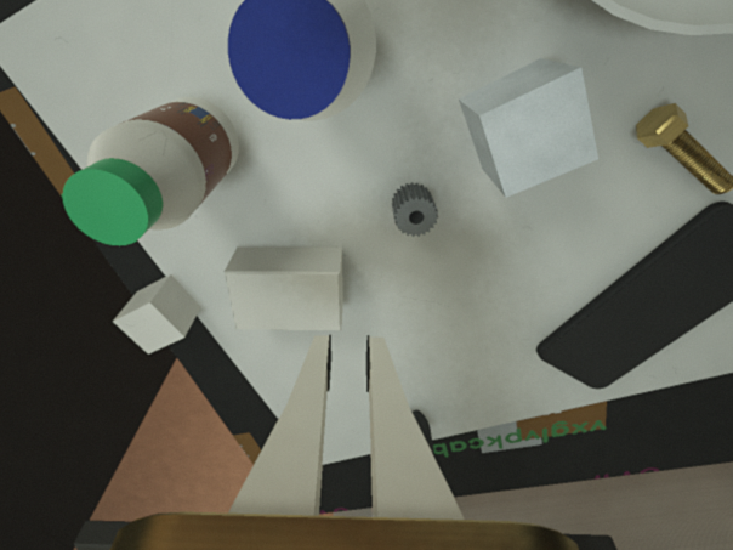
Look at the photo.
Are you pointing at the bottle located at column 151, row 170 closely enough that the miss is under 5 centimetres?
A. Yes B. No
B.
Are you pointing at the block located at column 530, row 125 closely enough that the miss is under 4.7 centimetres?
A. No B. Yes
A.
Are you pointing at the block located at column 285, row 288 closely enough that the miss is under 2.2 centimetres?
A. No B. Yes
A.
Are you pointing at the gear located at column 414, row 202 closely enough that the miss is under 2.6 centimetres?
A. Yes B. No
B.
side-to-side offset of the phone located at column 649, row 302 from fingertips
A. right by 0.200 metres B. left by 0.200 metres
A.
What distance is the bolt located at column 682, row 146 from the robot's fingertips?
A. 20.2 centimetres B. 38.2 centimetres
A.
